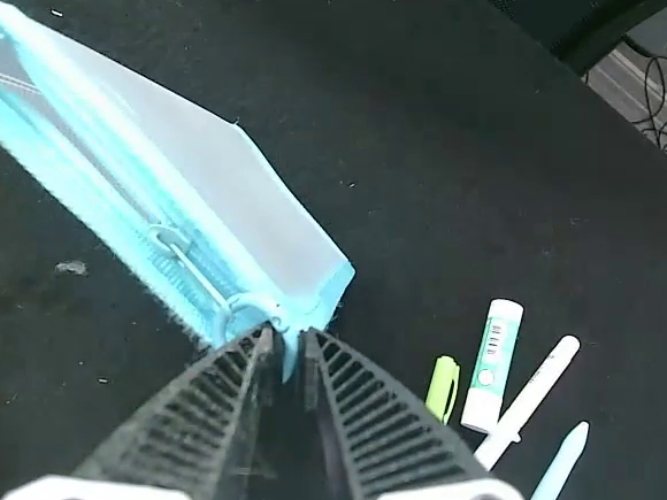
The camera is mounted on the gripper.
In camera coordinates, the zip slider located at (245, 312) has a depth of 14.8cm.
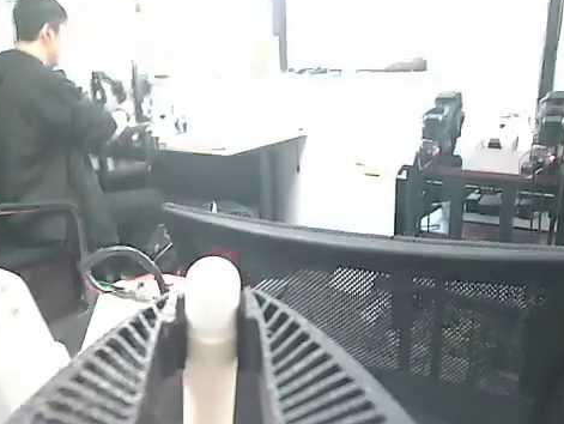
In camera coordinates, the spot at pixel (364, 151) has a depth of 229.1cm.
